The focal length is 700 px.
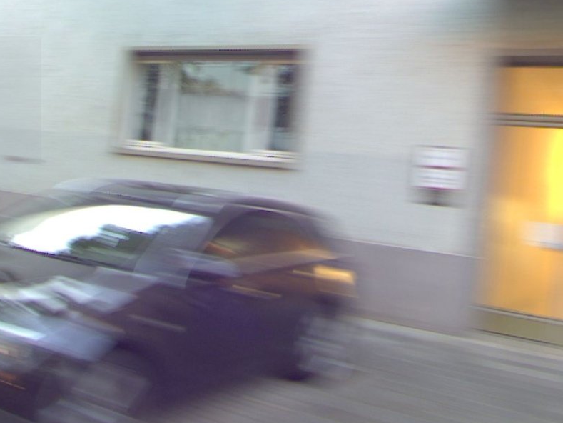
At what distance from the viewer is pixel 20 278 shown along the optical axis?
363cm

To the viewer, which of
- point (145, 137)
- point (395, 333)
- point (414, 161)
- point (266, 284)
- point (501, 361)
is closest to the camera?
point (266, 284)

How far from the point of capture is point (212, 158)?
9742mm

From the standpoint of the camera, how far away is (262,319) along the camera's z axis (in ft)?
16.4

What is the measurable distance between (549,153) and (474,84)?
1118 millimetres

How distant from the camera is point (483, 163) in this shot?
8.10m

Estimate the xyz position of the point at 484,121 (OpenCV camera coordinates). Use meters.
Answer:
(2.29, -0.98, 8.07)

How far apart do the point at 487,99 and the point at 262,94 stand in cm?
305

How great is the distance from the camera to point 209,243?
6.23 m

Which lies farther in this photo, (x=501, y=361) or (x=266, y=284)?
(x=501, y=361)

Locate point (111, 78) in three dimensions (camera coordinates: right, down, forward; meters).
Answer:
(-2.63, -1.97, 10.76)

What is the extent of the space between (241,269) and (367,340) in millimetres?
2987

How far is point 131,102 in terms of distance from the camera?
1071 cm

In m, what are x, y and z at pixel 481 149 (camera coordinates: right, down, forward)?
(2.24, -0.67, 8.06)

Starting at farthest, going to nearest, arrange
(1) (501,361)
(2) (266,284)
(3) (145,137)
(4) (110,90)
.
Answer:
1. (3) (145,137)
2. (4) (110,90)
3. (1) (501,361)
4. (2) (266,284)

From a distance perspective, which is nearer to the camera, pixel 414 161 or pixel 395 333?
pixel 395 333

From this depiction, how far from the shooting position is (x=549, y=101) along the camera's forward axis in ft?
40.6

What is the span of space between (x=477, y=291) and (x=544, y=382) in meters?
2.04

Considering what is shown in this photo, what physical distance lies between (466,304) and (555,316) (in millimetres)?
948

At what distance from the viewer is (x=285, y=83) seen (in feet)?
50.3

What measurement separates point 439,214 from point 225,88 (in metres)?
3.89

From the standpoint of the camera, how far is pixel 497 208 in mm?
8074
